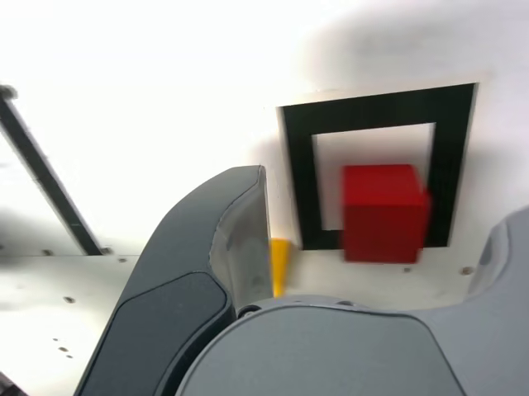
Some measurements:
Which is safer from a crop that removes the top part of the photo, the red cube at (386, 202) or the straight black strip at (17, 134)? the red cube
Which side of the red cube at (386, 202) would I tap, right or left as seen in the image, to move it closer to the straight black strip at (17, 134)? right
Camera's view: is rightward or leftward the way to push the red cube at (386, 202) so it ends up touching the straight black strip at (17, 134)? leftward
